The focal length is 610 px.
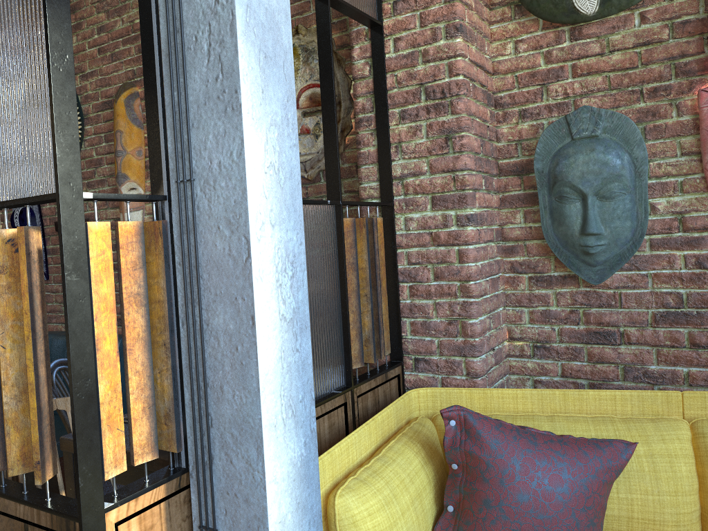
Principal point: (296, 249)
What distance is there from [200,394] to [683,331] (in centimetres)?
173

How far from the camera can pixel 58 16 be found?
111 centimetres

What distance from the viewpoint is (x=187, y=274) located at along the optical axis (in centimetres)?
129

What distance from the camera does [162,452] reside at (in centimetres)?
176

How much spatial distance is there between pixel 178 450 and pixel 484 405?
1.19 meters

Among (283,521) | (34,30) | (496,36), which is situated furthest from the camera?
(496,36)

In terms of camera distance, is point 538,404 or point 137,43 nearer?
point 538,404

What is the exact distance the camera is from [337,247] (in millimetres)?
1950

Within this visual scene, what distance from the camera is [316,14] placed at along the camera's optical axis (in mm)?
1956

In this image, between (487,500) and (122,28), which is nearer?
(487,500)

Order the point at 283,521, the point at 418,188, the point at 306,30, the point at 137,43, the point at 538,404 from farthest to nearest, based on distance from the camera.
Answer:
the point at 137,43 → the point at 306,30 → the point at 418,188 → the point at 538,404 → the point at 283,521

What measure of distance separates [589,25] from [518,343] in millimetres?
1210

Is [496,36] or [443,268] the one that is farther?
[496,36]

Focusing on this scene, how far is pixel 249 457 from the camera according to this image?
1220 mm

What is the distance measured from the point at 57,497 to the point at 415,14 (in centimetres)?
188

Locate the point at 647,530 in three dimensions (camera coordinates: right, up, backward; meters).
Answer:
(1.01, -0.80, -1.74)

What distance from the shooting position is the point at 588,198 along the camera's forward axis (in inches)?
84.1

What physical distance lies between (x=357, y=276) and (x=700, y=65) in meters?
1.33

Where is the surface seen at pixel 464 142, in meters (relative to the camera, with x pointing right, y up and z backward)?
(0.58, 0.37, -2.11)

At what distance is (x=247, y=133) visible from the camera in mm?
1197

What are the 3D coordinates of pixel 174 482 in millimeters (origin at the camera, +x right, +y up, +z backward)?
(-259, -499, -1305)

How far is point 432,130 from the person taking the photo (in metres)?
2.17

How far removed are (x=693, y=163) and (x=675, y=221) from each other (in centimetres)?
20
